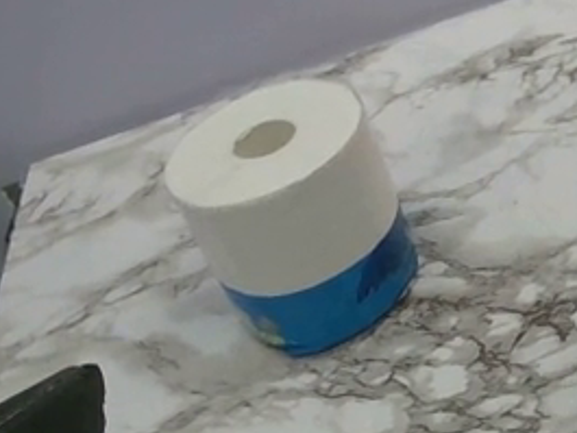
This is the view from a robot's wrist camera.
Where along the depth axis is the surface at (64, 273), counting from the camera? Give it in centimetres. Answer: around 61.4 cm
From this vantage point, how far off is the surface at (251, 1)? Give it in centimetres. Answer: around 67.6 cm
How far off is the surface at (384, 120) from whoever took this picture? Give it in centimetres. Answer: around 61.1 cm
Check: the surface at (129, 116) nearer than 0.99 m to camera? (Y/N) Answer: Y
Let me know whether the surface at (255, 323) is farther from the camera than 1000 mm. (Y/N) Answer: N
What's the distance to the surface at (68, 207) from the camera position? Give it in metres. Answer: around 0.675 m
